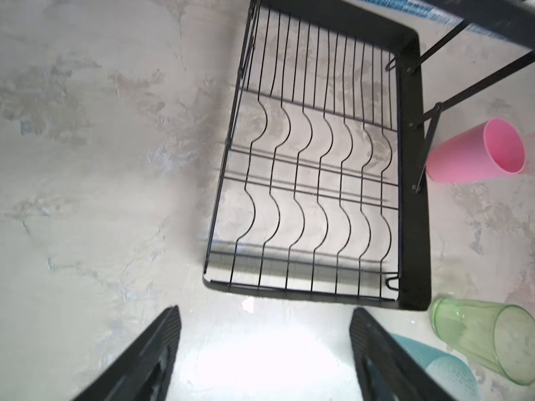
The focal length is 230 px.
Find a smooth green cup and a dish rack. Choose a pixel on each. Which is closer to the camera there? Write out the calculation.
Smooth green cup: at (492, 332), depth ≈ 27.6 cm
Dish rack: at (319, 229), depth ≈ 33.7 cm
Depths: 27.6 < 33.7
Closer to the camera: smooth green cup
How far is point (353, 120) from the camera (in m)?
0.381
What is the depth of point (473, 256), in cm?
40.3
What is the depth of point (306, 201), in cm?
33.7
